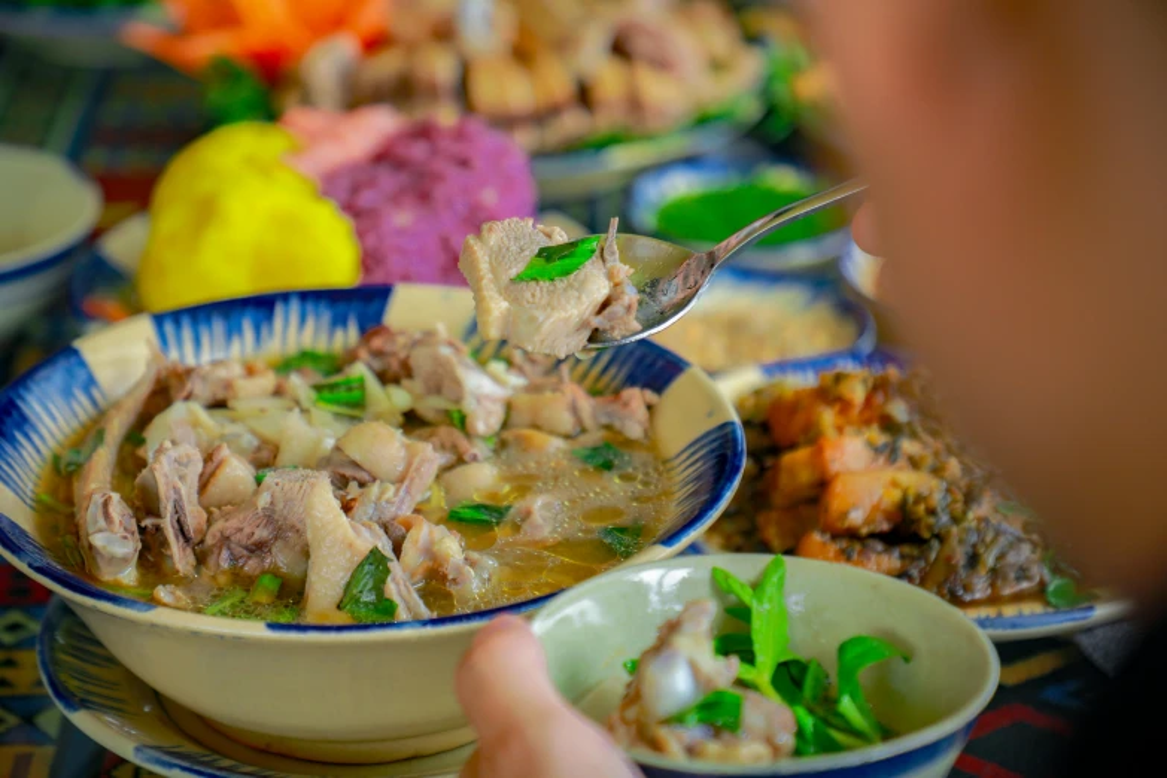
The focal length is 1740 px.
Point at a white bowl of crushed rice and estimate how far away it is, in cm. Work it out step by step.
Position in the image: (769, 322)
Edge pixels: (656, 337), (871, 316)
Size in the image = √((871 - 656)² + (337 - 316)²) = 216 px
True size ≈ 8.8 cm
Distance = focal length · true size / size in the image = 1740 · 8.8 / 216 = 70.9 cm
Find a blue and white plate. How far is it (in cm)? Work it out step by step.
Position in the image: (984, 616)
Edge pixels: (766, 368), (1067, 634)
Size in the image = √((1067 - 766)² + (634 - 368)²) = 402 px
True size ≈ 11.6 cm
Distance = focal length · true size / size in the image = 1740 · 11.6 / 402 = 50.2 cm
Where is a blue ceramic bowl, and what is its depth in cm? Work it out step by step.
Position in the image: (729, 176)
Edge pixels: (637, 179), (845, 245)
Size in the image = √((845 - 637)² + (245 - 179)²) = 218 px
True size ≈ 10.4 cm
Distance = focal length · true size / size in the image = 1740 · 10.4 / 218 = 83.0 cm
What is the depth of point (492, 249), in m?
0.485
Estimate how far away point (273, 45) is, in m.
0.847
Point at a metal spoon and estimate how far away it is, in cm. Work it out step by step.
Position in the image: (695, 270)
Edge pixels: (587, 342), (856, 181)
Size in the image = √((856 - 587)² + (342 - 181)²) = 313 px
True size ≈ 9.0 cm
Distance = focal length · true size / size in the image = 1740 · 9.0 / 313 = 50.0 cm
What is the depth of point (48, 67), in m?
1.020
